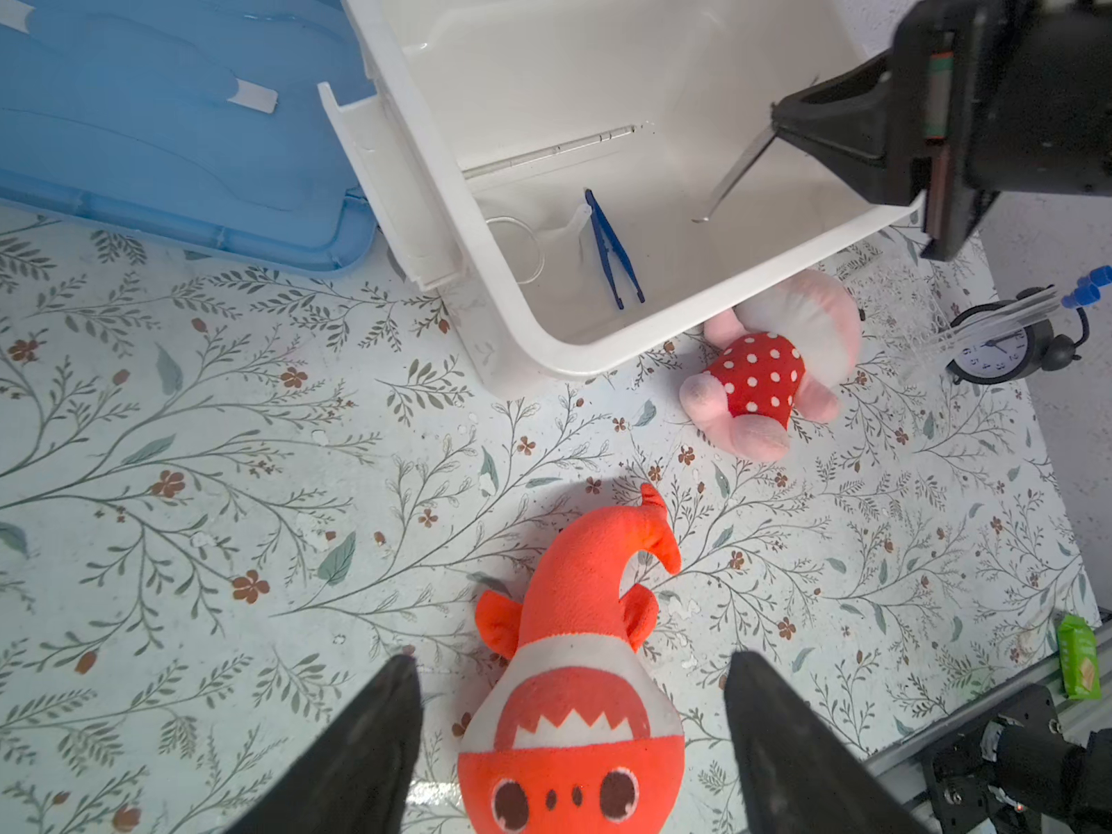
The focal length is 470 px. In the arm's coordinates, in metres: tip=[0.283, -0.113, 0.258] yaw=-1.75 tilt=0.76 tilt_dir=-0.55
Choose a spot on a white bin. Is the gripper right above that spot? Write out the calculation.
White bin: at (502, 79)
Where the gripper would land: (456, 576)
Error right in the image ≈ 0.008 m
Error up in the image ≈ 0.330 m
Image right, in the arm's axes = (cos(yaw), sin(yaw)) = (cos(-1.75), sin(-1.75)) = (-0.178, -0.984)
Image up, in the arm's axes = (-sin(yaw), cos(yaw)) = (0.984, -0.178)
Move = error right * image right + error up * image up = 0.008 * (-0.178, -0.984) + 0.330 * (0.984, -0.178) = (0.323, -0.067) m
New position = tip + move = (0.283, -0.113) + (0.323, -0.067) = (0.606, -0.180) m
Length of the move = sqrt(0.323^2 + (-0.067)^2) = 0.330 m
Lined up (within 0.02 m)? 0.330 >= 0.02, so no
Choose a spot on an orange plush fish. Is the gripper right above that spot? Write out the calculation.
Orange plush fish: at (571, 759)
Where the gripper would land: (456, 576)
Error right in the image ≈ 0.056 m
Error up in the image ≈ -0.082 m
Image right, in the arm's axes = (cos(yaw), sin(yaw)) = (cos(-1.75), sin(-1.75)) = (-0.178, -0.984)
Image up, in the arm's axes = (-sin(yaw), cos(yaw)) = (0.984, -0.178)
Move = error right * image right + error up * image up = 0.056 * (-0.178, -0.984) + (-0.082) * (0.984, -0.178) = (-0.091, -0.041) m
New position = tip + move = (0.283, -0.113) + (-0.091, -0.041) = (0.192, -0.154) m
Length of the move = sqrt((-0.091)^2 + (-0.041)^2) = 0.100 m
Lined up (within 0.02 m)? 0.100 >= 0.02, so no
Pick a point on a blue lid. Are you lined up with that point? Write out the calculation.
Blue lid: at (103, 131)
Where the gripper would land: (456, 576)
Error right in the image ≈ -0.240 m
Error up in the image ≈ 0.270 m
Image right, in the arm's axes = (cos(yaw), sin(yaw)) = (cos(-1.75), sin(-1.75)) = (-0.178, -0.984)
Image up, in the arm's axes = (-sin(yaw), cos(yaw)) = (0.984, -0.178)
Move = error right * image right + error up * image up = -0.240 * (-0.178, -0.984) + 0.270 * (0.984, -0.178) = (0.308, 0.188) m
New position = tip + move = (0.283, -0.113) + (0.308, 0.188) = (0.591, 0.075) m
Length of the move = sqrt(0.308^2 + 0.188^2) = 0.361 m
Lined up (within 0.02 m)? 0.361 >= 0.02, so no
